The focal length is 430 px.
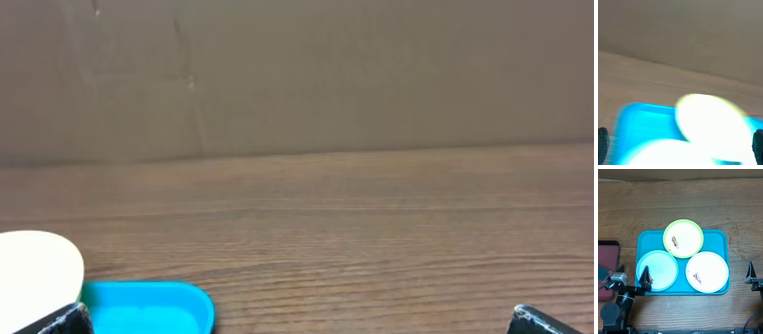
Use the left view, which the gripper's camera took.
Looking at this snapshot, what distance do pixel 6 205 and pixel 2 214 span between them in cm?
2.7

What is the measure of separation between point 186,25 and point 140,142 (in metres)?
0.191

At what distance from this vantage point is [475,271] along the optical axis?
1.237 feet

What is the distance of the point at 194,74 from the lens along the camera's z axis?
0.589m

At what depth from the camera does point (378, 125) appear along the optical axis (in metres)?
0.610

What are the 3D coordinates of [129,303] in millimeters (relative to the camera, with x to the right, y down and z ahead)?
(-142, 116, 362)

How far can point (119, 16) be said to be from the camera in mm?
557

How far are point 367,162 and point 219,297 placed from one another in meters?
0.302

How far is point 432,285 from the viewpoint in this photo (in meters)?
0.365

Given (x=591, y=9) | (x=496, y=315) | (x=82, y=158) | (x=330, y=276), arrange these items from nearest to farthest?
(x=496, y=315), (x=330, y=276), (x=591, y=9), (x=82, y=158)

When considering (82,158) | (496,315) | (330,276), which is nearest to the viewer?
(496,315)

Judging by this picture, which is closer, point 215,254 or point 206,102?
point 215,254

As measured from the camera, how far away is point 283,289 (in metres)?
0.374

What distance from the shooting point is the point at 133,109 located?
0.617 meters

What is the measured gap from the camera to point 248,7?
0.544 metres

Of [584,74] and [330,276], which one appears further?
[584,74]

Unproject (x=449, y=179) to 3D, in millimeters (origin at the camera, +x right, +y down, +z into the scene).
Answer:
(190, 16, 532)

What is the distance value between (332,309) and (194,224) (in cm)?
20.3

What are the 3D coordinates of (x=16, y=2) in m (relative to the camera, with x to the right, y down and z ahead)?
(-0.365, -0.213, 0.556)

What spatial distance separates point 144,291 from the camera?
366 millimetres

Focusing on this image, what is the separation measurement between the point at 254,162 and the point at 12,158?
1.268ft

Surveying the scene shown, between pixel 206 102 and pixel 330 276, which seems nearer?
pixel 330 276

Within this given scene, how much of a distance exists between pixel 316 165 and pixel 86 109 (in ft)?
1.121
